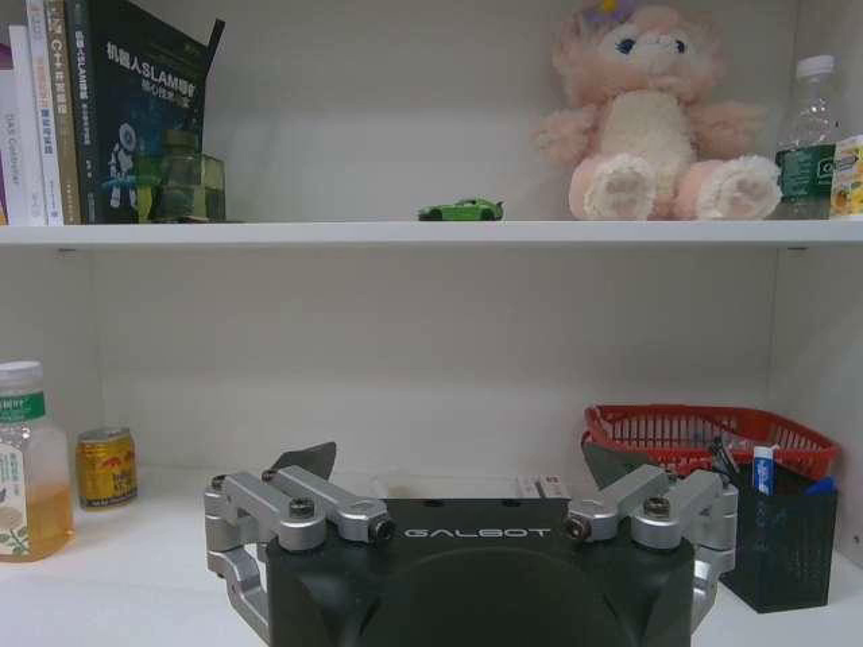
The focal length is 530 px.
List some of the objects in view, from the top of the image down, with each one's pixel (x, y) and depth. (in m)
1. book: [37, 22], 0.547 m
2. book: [55, 22], 0.546 m
3. book: [138, 78], 0.615 m
4. clear plastic bottle: [811, 130], 0.553 m
5. book: [28, 131], 0.564 m
6. pink plush toy: [642, 139], 0.553 m
7. book: [11, 157], 0.574 m
8. green toy car: [475, 209], 0.503 m
9. red plastic basket: [677, 438], 0.713 m
10. yellow drink can: [105, 458], 0.654 m
11. blue and white marker: [763, 469], 0.508 m
12. clear plastic bottle: [35, 502], 0.544 m
13. black pen holder: [785, 545], 0.466 m

